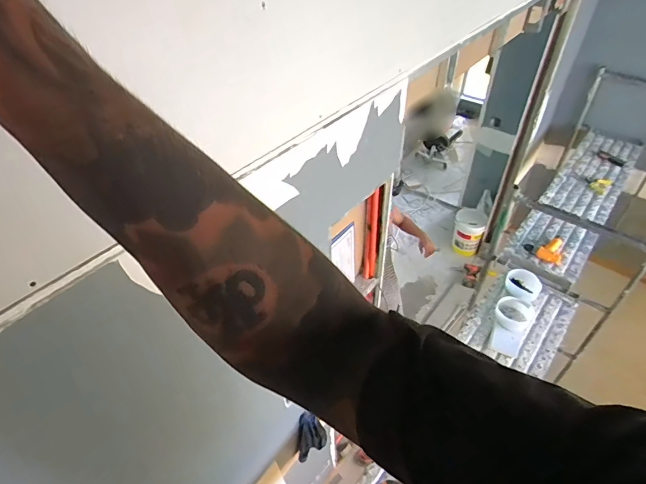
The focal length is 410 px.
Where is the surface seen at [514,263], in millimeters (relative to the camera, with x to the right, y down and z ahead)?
(993, 114, 2088)

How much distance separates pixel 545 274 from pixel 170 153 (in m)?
2.219

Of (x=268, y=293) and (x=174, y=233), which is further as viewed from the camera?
(x=268, y=293)

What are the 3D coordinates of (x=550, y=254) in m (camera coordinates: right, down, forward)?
(1.153, 0.063, 2.035)

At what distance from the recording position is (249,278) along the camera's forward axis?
21.8cm

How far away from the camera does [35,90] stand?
0.149 m

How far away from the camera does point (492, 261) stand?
212.8 centimetres

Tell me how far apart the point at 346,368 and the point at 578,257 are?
88.61 inches

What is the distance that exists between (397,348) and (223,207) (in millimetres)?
133

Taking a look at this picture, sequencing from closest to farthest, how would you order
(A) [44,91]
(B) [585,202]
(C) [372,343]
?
(A) [44,91] < (C) [372,343] < (B) [585,202]

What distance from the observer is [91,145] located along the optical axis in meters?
0.165

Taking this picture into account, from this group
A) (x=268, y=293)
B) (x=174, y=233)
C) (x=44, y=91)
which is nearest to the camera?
(x=44, y=91)

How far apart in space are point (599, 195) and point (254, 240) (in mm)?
2720

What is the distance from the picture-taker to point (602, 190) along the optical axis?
93.42 inches

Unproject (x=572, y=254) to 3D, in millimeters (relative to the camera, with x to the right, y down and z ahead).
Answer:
(1294, 65, 2079)

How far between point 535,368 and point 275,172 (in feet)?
4.673

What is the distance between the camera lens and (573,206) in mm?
2409

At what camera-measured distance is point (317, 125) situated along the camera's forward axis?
3.121 feet

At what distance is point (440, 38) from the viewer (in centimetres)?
138.5

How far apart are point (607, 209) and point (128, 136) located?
2.700 metres

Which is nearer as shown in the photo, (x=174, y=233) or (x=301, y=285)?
(x=174, y=233)

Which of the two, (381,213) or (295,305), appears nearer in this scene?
(295,305)

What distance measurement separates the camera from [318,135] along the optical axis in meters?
0.965
